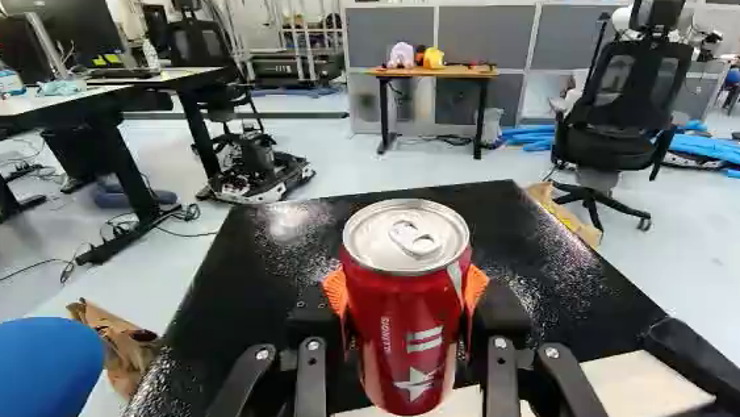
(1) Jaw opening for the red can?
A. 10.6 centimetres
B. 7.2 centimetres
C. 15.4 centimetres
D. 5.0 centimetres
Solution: D. 5.0 centimetres
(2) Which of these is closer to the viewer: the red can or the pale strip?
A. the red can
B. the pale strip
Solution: A. the red can
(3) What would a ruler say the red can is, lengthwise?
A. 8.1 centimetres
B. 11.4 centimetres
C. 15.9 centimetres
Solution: B. 11.4 centimetres
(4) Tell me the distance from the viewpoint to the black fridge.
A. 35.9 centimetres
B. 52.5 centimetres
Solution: A. 35.9 centimetres
